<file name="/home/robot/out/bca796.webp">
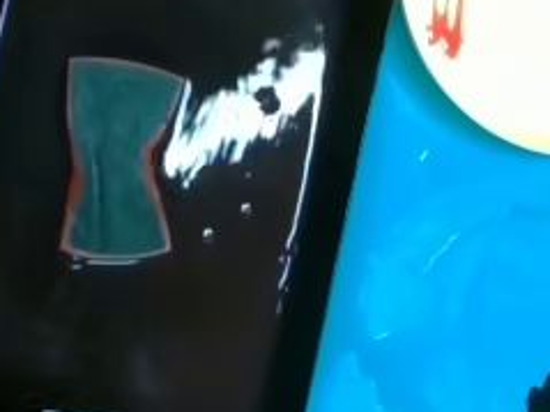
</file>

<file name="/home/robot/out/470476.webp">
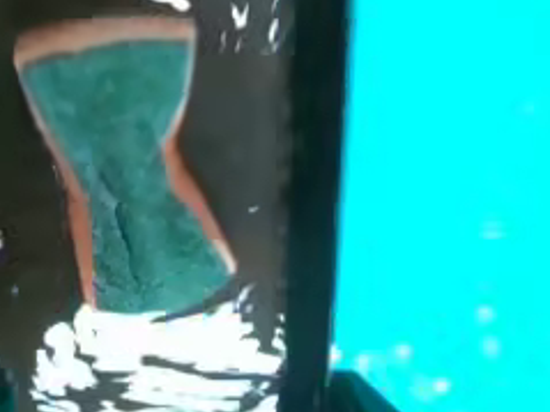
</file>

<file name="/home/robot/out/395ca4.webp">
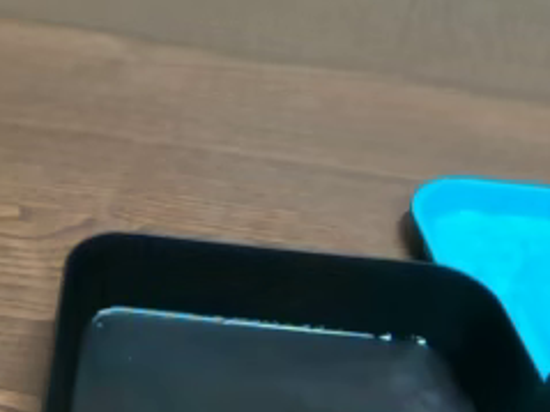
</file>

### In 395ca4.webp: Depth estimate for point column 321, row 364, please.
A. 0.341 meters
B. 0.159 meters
A. 0.341 meters

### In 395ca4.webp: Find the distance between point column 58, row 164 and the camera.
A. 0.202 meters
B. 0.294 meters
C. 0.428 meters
C. 0.428 meters

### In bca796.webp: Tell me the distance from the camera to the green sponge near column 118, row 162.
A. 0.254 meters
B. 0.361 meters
B. 0.361 meters

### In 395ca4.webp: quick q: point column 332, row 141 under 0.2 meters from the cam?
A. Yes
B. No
B. No

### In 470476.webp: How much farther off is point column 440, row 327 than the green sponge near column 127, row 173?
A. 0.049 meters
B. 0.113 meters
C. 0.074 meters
C. 0.074 meters

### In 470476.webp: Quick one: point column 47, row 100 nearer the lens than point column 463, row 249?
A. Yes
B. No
A. Yes

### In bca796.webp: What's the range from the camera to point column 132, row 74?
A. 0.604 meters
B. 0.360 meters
B. 0.360 meters

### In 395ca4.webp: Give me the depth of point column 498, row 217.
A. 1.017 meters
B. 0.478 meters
B. 0.478 meters

